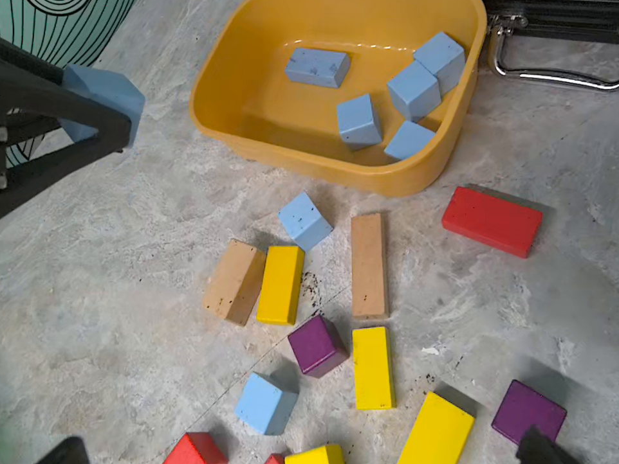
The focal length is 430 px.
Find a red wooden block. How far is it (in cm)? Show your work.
Pixel: (504, 225)
Edge pixels: (483, 243), (500, 198)
Size in pixels = sqrt((500 - 483)**2 + (243 - 198)**2) = 48 px
Physical size ~ 3.2 cm
Depth = focal length * physical size / size in pixels = 430 * 3.2 / 48 = 28.7 cm
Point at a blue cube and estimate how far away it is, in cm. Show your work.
Pixel: (264, 409)
Edge pixels: (241, 396), (289, 417)
Size in pixels = sqrt((289 - 241)**2 + (417 - 396)**2) = 52 px
Physical size ~ 3.7 cm
Depth = focal length * physical size / size in pixels = 430 * 3.7 / 52 = 30.6 cm
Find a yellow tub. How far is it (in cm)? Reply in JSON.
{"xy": [367, 18], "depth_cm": 40.1}
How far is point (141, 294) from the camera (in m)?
0.417
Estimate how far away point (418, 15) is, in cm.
37.1
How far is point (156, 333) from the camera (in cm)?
39.3
